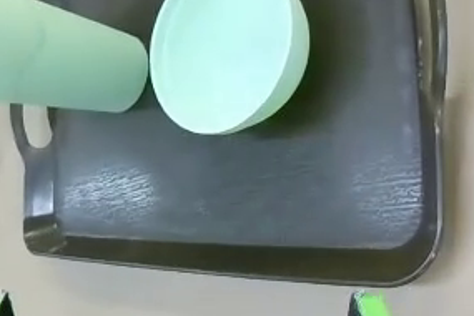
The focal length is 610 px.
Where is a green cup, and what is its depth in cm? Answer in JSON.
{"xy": [34, 57], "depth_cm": 39.9}
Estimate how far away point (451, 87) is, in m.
0.312
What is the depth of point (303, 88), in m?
0.378
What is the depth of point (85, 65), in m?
0.434
